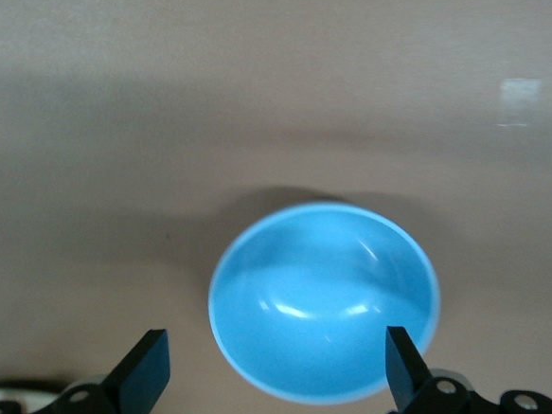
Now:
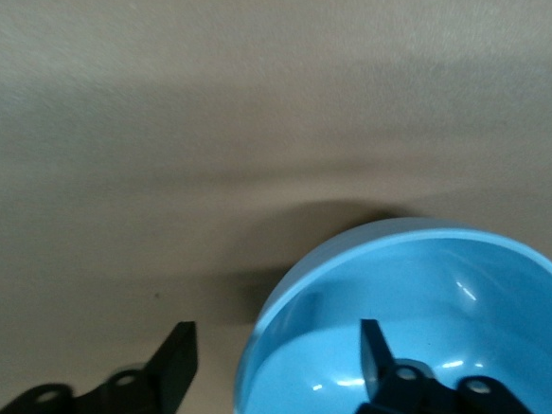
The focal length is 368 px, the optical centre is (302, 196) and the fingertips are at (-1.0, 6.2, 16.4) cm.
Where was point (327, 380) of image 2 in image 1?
[272, 304]
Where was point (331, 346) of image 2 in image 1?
[278, 280]
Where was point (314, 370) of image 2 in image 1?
[265, 295]
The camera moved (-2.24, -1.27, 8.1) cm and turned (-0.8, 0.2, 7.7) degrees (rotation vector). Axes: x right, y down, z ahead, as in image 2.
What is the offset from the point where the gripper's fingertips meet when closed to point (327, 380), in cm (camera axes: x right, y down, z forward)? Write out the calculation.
Match in image 1: (272, 304)
Lens distortion: small
With the camera's turn undone = (272, 304) rotated by (0.8, -0.2, -7.7) degrees = (285, 302)
Shift in y = 302 − 380 = -78 px
Pixels from centre = 302 − 196 = 106 px
Depth = (focal length × move down − pixels from centre × move ahead) ÷ shift = (368 × (-1.27) − 106 × 8.1) ÷ (-78) = (-467.36 − 858.6) ÷ (-78) = -1325.96 ÷ (-78) = 17.0 cm
Right of the camera = (x − centre x) × depth ÷ focal length = (327 − 302) × 17.0 ÷ 368 = 1.2 cm
Down from the camera = (y − centre y) × depth ÷ focal length = (380 − 196) × 17.0 ÷ 368 = 8.5 cm
From the fingertips = (right, down, depth) − fingertips = (1.2, 8.5, 17.0) − (-1.0, 6.2, 16.4) = (2.2, 2.3, 0.6) cm
Between the fingers? no
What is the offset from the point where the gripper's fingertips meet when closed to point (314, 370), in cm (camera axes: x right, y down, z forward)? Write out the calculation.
Match in image 1: (265, 295)
Lens distortion: small
With the camera's turn undone = (265, 295) rotated by (0.8, -0.2, -7.7) degrees = (277, 294)
Shift in y = 294 − 370 = -76 px
Pixels from centre = 294 − 196 = 98 px
Depth = (focal length × move down − pixels from centre × move ahead) ÷ shift = (368 × (-1.27) − 98 × 8.1) ÷ (-76) = (-467.36 − 793.8) ÷ (-76) = -1261.16 ÷ (-76) = 16.6 cm
Right of the camera = (x − centre x) × depth ÷ focal length = (314 − 302) × 16.6 ÷ 368 = 0.5 cm
Down from the camera = (y − centre y) × depth ÷ focal length = (370 − 196) × 16.6 ÷ 368 = 7.8 cm
From the fingertips = (right, down, depth) − fingertips = (0.5, 7.8, 16.6) − (-1.0, 6.2, 16.4) = (1.5, 1.6, 0.2) cm
Between the fingers? maybe
